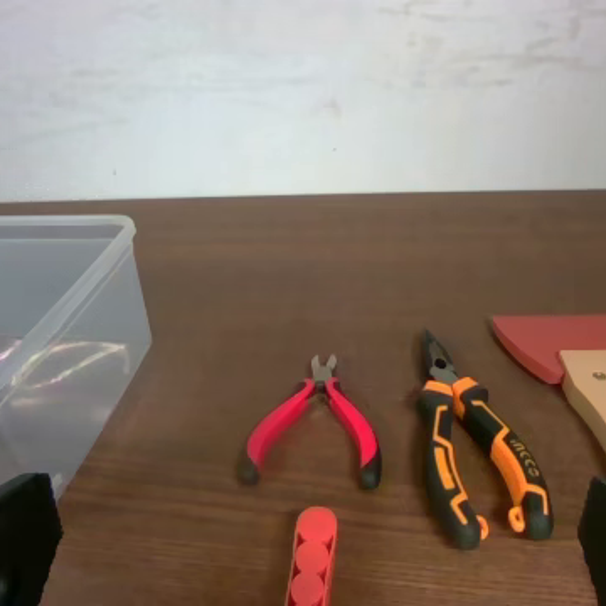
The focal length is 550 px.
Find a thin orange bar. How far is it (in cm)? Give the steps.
Pixel: (315, 556)
Edge pixels: (293, 554), (334, 559)
Apparent span = √((334 - 293)² + (559 - 554)²) = 41 px
Real span ≈ 1.8 cm
Depth = focal length × real span / apparent span = 550 × 1.8 / 41 = 24.1 cm
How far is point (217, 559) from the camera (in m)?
0.264
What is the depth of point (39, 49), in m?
0.591
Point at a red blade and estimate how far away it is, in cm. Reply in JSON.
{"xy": [534, 339], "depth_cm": 36.6}
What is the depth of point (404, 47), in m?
0.538
